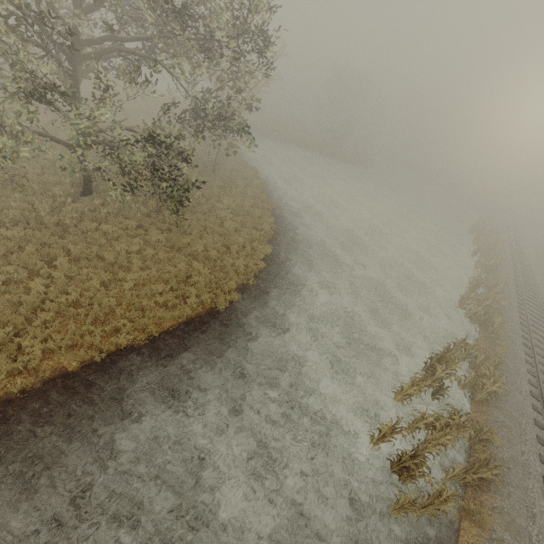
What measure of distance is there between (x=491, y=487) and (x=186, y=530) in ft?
32.8

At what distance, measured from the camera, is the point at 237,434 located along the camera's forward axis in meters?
8.31

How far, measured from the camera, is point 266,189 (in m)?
24.3

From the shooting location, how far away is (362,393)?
11.1m

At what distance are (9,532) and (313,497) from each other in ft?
22.8

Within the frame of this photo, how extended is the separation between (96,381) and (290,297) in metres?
8.78

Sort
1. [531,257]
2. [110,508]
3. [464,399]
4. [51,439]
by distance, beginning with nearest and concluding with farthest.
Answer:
[110,508]
[51,439]
[464,399]
[531,257]

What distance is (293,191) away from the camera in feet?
87.3

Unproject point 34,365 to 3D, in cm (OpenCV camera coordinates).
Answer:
(-654, 256, 749)

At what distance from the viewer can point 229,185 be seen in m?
21.7

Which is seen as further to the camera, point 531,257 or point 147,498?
point 531,257

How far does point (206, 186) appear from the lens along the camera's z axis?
19734 millimetres

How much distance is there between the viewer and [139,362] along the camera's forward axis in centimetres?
884

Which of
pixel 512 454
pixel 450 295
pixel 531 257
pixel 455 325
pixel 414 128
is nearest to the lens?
pixel 512 454

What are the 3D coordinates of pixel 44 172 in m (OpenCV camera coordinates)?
(-12.32, -5.41, 14.73)

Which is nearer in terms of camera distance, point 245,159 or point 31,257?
point 31,257

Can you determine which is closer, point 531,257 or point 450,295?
point 450,295

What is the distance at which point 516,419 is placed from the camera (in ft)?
39.1

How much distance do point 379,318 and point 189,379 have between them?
36.2 ft

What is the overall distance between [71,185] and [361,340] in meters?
17.2

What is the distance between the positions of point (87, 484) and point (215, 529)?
3197 mm

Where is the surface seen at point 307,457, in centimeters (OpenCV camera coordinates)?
(110, 581, 851)

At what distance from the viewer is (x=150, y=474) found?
22.7 ft
